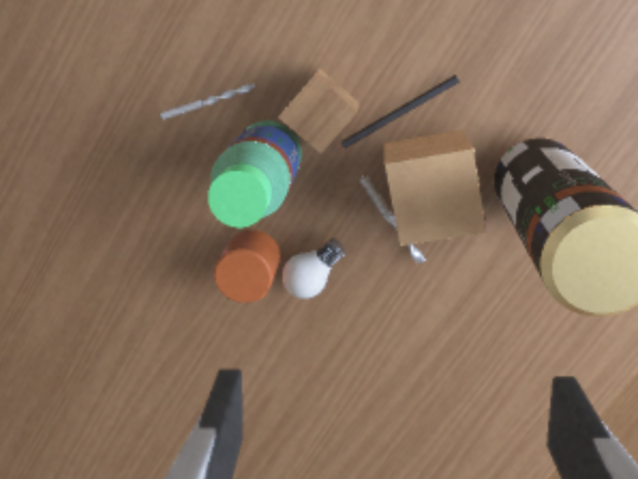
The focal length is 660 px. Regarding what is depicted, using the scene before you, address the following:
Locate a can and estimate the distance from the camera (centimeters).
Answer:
[579,229], 27.9 centimeters

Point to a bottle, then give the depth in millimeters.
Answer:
(253, 174), 330 millimeters

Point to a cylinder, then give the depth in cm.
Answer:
(247,266), 41.0 cm

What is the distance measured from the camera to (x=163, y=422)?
1.650 feet

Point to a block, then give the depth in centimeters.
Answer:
(320, 110), 37.1 centimeters

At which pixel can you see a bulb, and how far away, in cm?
[311, 270], 41.9 cm

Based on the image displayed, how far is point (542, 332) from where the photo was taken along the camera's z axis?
1.468ft

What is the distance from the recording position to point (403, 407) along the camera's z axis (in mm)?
479

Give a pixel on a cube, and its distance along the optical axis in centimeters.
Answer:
(433, 187), 36.5 centimeters

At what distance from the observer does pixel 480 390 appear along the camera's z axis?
1.537 ft
